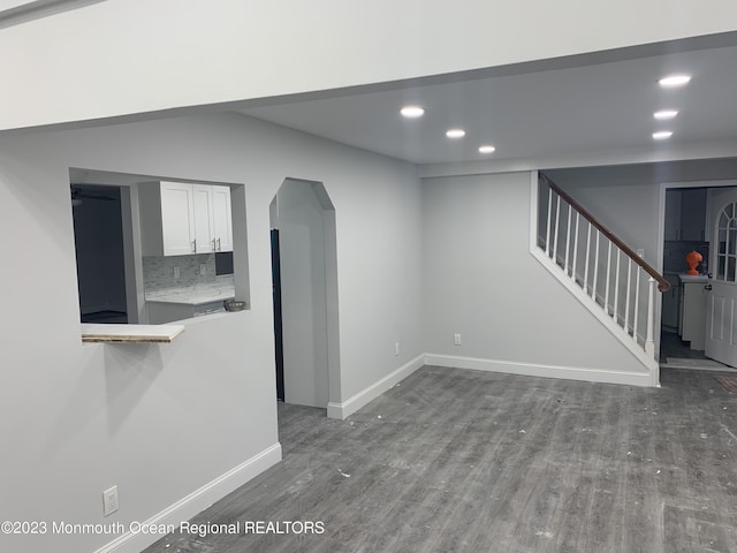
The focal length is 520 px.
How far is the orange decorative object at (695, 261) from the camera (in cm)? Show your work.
Opposite edges: (694, 250), (694, 275)
Actual size ≈ 34.1 cm
Size in the image = 275 - 250 = 25 px
Depth = focal length × actual size / size in the image = 520 × 34.1 / 25 = 709.3 cm
